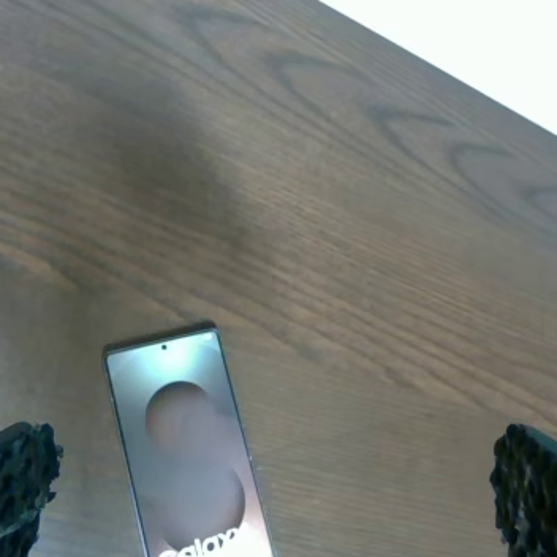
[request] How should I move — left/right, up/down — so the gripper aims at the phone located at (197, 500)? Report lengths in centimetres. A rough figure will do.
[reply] left: 5 centimetres; down: 19 centimetres
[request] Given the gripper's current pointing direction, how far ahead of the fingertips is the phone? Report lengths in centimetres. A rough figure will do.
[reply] 15 centimetres
